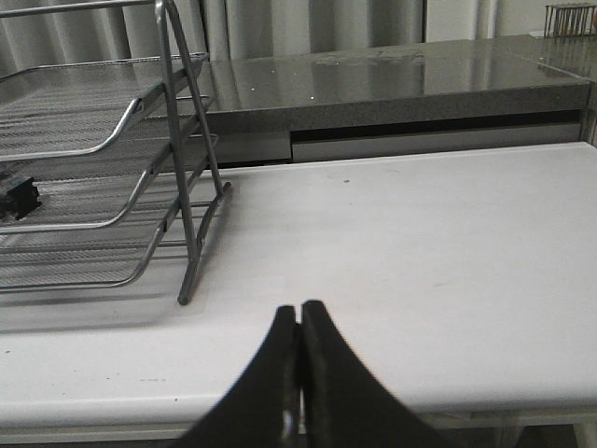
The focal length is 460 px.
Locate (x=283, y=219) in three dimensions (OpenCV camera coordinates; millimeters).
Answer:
(-16, 8, 584)

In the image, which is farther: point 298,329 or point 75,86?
point 75,86

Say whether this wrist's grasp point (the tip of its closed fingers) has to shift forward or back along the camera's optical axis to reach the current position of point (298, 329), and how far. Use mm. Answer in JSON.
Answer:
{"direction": "back", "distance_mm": 19}

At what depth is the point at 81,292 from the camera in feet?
1.562

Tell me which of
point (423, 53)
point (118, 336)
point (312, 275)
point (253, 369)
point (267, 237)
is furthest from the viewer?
point (423, 53)

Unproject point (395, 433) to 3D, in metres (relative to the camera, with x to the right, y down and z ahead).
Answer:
(0.013, 0.029, 0.061)

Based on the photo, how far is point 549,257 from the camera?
1.519 ft

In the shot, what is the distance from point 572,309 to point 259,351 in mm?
391

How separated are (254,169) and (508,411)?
52.0cm

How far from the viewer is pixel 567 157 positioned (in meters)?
0.687

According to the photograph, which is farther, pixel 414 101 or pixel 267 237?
pixel 414 101

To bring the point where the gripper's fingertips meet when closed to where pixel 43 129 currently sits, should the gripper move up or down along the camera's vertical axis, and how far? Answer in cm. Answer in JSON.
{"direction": "up", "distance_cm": 11.5}

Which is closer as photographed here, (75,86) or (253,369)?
(253,369)

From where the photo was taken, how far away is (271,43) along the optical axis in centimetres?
129.7

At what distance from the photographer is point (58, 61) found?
1.302m

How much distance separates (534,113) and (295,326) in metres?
0.754

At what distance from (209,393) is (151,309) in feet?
0.420

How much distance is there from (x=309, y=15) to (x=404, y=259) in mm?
922

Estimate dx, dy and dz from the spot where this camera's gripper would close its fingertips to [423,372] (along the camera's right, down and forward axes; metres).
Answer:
(0.092, 0.087, 0.227)

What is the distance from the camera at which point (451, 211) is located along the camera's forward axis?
0.565 metres

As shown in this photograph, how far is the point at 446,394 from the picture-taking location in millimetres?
328

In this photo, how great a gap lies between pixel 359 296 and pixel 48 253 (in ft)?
1.192

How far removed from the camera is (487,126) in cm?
73.8

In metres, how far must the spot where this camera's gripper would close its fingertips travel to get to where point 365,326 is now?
0.291

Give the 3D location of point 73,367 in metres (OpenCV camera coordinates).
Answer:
(-0.182, 0.126, 0.380)

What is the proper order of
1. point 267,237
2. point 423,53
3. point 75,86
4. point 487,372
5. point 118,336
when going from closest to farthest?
point 487,372
point 118,336
point 267,237
point 75,86
point 423,53

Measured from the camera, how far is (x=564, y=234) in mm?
499
